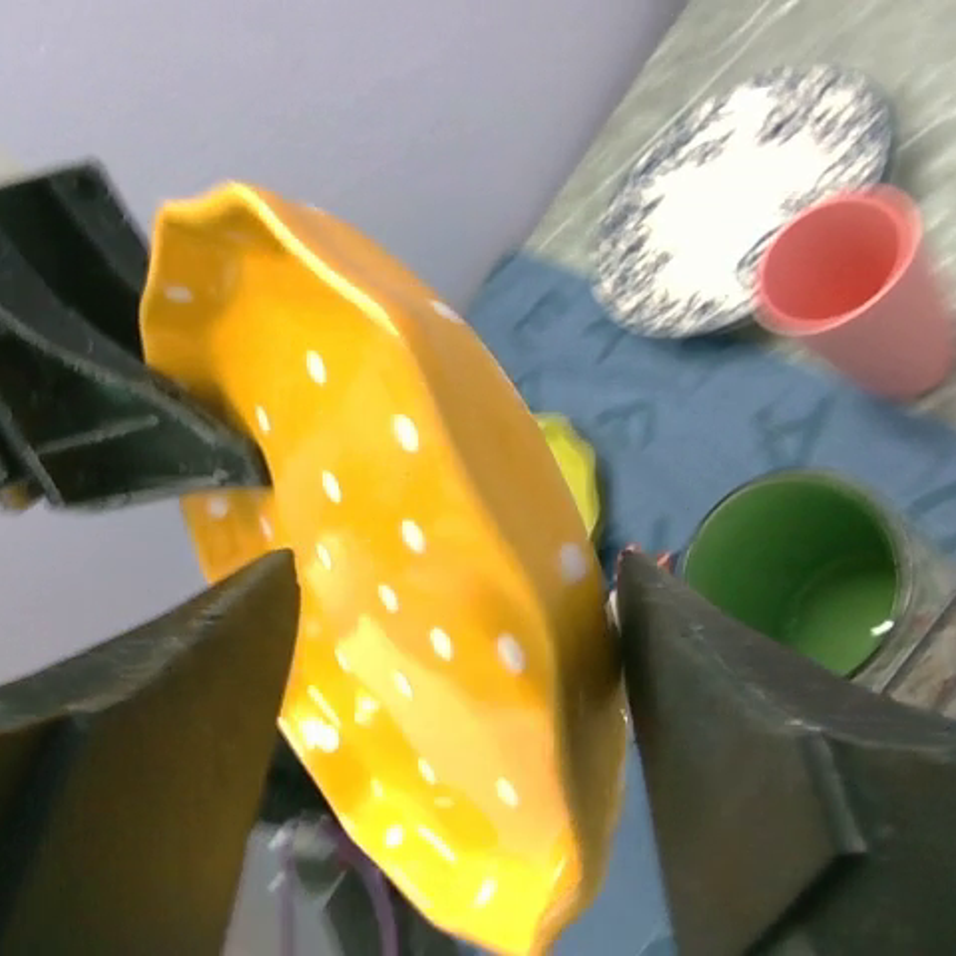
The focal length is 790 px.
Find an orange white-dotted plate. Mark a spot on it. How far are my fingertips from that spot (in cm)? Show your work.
Where the fingertips would meet: pixel (453, 571), depth ≈ 14.9 cm
Orange white-dotted plate: pixel (451, 716), depth ≈ 19.7 cm
Forward = object depth − fingertip depth = 19.7 − 14.9 = 4.8 cm
Right of the fingertips ≈ -0.2 cm
Down from the fingertips ≈ 4.2 cm
Straight-line distance = √(forward² + right² + down²) = √(4.8² + (-0.2)² + 4.2²) = 6.4 cm
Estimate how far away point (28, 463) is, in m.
0.253
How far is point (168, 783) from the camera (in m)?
0.092
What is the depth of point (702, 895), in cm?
9.4
